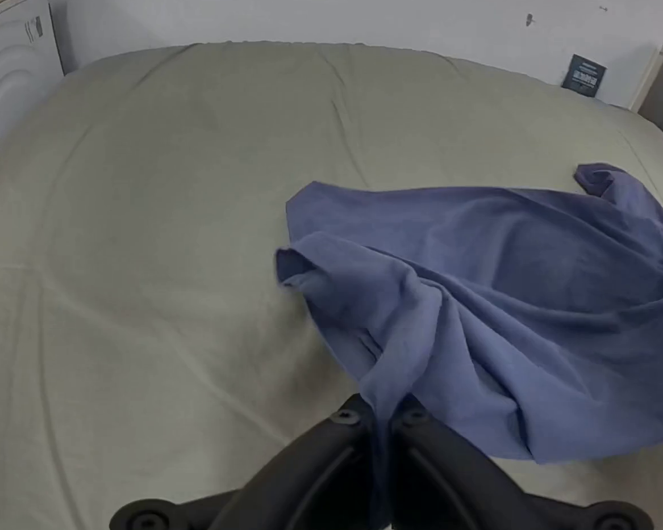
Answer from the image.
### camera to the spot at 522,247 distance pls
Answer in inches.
Maybe 10.1 in.

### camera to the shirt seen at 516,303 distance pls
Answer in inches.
Maybe 8.5 in.

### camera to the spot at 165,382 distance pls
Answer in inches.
Maybe 8.7 in.

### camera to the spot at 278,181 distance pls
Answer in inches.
Maybe 14.0 in.

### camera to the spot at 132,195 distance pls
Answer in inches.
Maybe 13.4 in.

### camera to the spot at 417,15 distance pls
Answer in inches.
Maybe 29.4 in.

